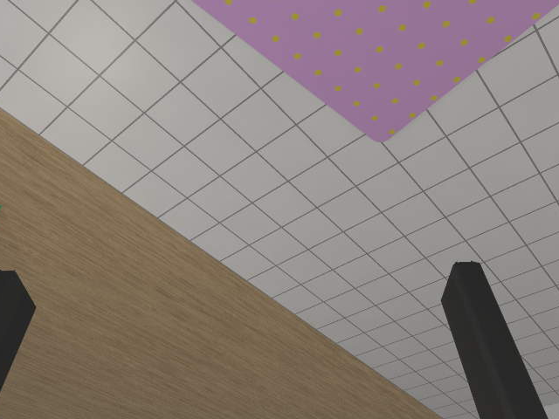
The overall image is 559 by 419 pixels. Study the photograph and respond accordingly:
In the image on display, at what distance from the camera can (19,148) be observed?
1454 mm

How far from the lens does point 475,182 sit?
586mm

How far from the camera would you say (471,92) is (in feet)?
1.642

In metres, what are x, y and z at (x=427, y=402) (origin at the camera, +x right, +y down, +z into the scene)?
(0.309, 0.405, 1.023)

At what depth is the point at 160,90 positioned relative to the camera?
1.640 feet

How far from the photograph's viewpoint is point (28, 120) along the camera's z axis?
527 mm

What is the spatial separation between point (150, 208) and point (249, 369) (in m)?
1.995

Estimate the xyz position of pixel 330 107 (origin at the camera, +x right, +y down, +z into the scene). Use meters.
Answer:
(0.054, -0.108, 0.514)

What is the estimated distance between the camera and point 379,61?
47.4 centimetres

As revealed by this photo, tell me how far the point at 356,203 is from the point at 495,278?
0.873 ft

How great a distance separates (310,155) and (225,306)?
1583 millimetres

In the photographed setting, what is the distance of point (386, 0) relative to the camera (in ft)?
1.418

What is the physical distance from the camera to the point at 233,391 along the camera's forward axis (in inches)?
103.42

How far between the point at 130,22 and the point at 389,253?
44.4 centimetres

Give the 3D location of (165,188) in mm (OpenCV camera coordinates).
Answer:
(-143, -26, 599)

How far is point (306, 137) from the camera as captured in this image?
0.541 m
